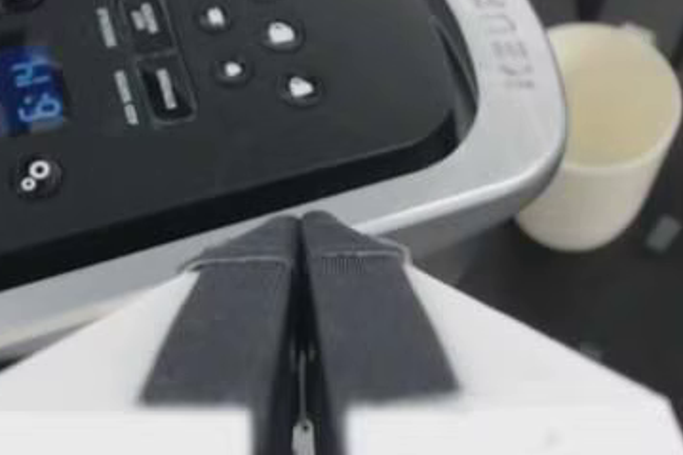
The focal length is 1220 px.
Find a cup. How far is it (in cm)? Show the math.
Location: (621, 84)
Opposite edges: (585, 251), (624, 28)
Size in the image = √((624 - 585)² + (251 - 28)²) = 226 px
Real size ≈ 10.5 cm
Depth = focal length · real size / size in the image = 1220 · 10.5 / 226 = 56.7 cm
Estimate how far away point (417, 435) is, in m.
0.066
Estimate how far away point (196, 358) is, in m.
0.078
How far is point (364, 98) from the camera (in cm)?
26.7
